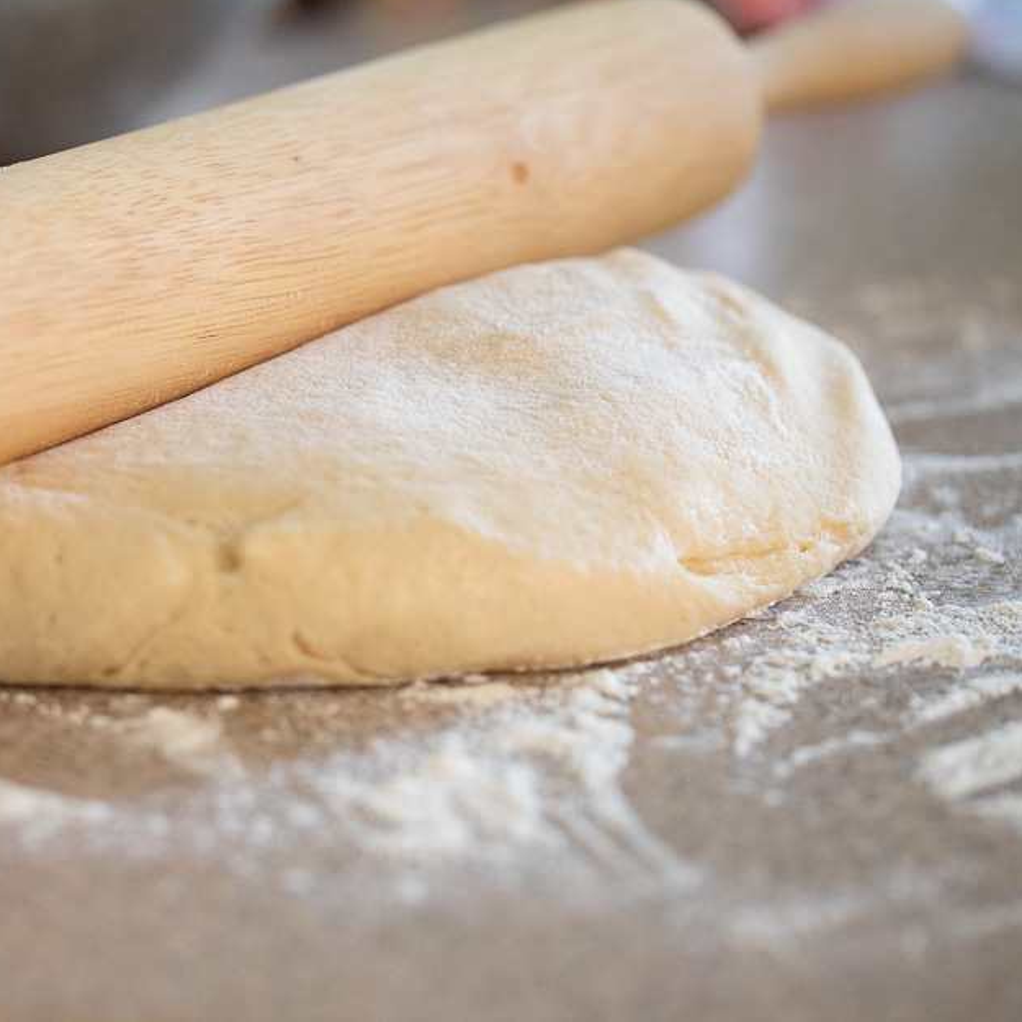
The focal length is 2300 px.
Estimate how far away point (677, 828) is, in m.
0.37
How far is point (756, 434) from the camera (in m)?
0.44
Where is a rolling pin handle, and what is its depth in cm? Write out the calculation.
Location: (859, 51)
Opposite edges: (756, 76), (968, 25)
Span in pixels = sqrt((968 - 756)^2 + (76 - 25)^2) = 218 px
Real span: about 5.7 cm
Depth = focal length * real span / span in pixels = 2300 * 5.7 / 218 = 60.1 cm
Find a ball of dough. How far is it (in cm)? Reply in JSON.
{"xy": [386, 504], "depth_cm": 40.1}
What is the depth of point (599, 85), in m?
0.53
